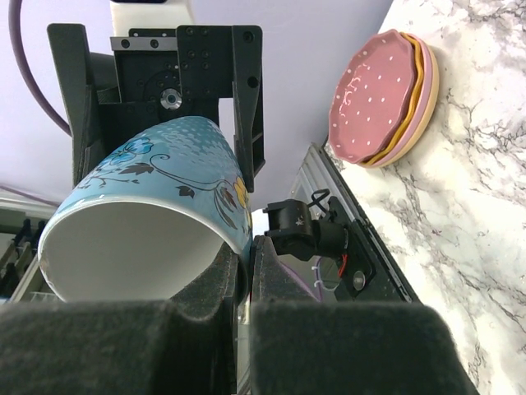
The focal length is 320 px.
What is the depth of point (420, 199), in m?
0.430
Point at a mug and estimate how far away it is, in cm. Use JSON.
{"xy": [141, 226], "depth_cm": 16.1}
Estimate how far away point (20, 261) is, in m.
2.280
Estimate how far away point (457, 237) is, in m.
0.368
